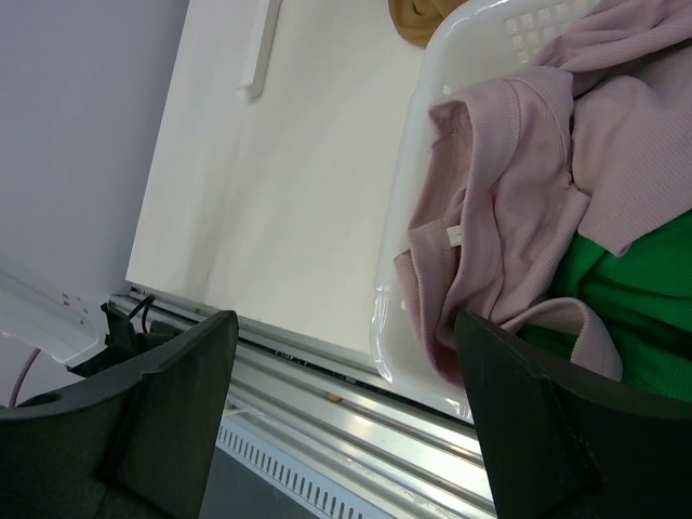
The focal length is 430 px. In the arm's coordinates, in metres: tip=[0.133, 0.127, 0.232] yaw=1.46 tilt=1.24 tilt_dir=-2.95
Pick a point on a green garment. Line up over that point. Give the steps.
Green garment: pixel (638, 291)
Going straight down, the gripper lands at: (542, 346)
Gap right in the image ~ 0.074 m
Gap up in the image ~ 0.018 m
Image right, in the arm's axes = (cos(yaw), sin(yaw)) = (cos(1.46), sin(1.46)) = (0.111, 0.994)
Image up, in the arm's axes = (-sin(yaw), cos(yaw)) = (-0.994, 0.111)
Move = gap right * image right + gap up * image up = 0.074 * (0.111, 0.994) + 0.018 * (-0.994, 0.111) = (-0.010, 0.076) m
New position = tip + move = (0.133, 0.127) + (-0.010, 0.076) = (0.123, 0.203) m
Length of the move = sqrt((-0.010)**2 + 0.076**2) = 0.077 m
Lined up before moving (within 0.02 m)? 0.077 >= 0.02, so no
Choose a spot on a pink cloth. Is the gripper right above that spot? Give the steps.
Pink cloth: pixel (551, 150)
Going straight down, the gripper lands at: (542, 346)
Gap right in the image ~ 0.049 m
Gap up in the image ~ 0.095 m
Image right, in the arm's axes = (cos(yaw), sin(yaw)) = (cos(1.46), sin(1.46)) = (0.111, 0.994)
Image up, in the arm's axes = (-sin(yaw), cos(yaw)) = (-0.994, 0.111)
Move = gap right * image right + gap up * image up = 0.049 * (0.111, 0.994) + 0.095 * (-0.994, 0.111) = (-0.089, 0.059) m
New position = tip + move = (0.133, 0.127) + (-0.089, 0.059) = (0.044, 0.186) m
Length of the move = sqrt((-0.089)**2 + 0.059**2) = 0.107 m
Lined up (within 0.02 m)? 0.107 >= 0.02, so no
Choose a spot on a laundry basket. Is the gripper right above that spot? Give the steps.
Laundry basket: pixel (487, 38)
Going straight down, the gripper lands at: (542, 346)
Gap right in the image ~ 0.015 m (measured parallel to the ground, though from here the point appears left of the landing spot)
Gap up in the image ~ 0.200 m
Image right, in the arm's axes = (cos(yaw), sin(yaw)) = (cos(1.46), sin(1.46)) = (0.111, 0.994)
Image up, in the arm's axes = (-sin(yaw), cos(yaw)) = (-0.994, 0.111)
Move = gap right * image right + gap up * image up = 0.015 * (0.111, 0.994) + 0.200 * (-0.994, 0.111) = (-0.197, 0.037) m
New position = tip + move = (0.133, 0.127) + (-0.197, 0.037) = (-0.064, 0.164) m
Length of the move = sqrt((-0.197)**2 + 0.037**2) = 0.200 m
Lined up (within 0.02 m)? 0.200 >= 0.02, so no
